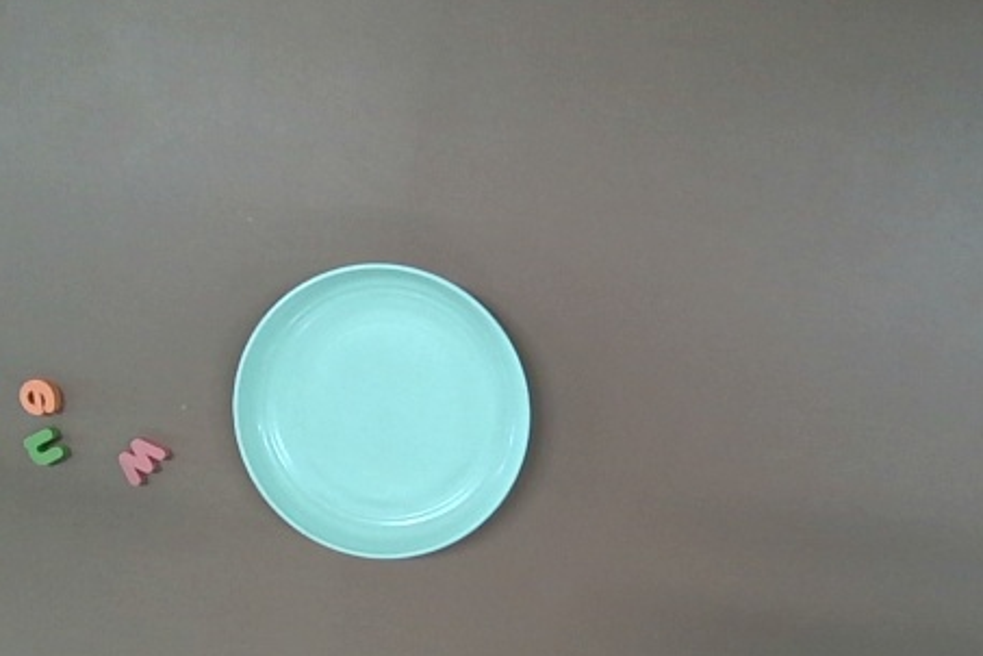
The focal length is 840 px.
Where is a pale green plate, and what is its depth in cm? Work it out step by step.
Location: (380, 387)
Opposite edges: (235, 410), (528, 410)
Size in pixels = 528 - 235 = 293 px
Real size ≈ 19.7 cm
Depth = focal length × real size / size in pixels = 840 × 19.7 / 293 = 56.5 cm
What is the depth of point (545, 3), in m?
0.528
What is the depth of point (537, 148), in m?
0.545
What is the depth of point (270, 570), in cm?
61.1
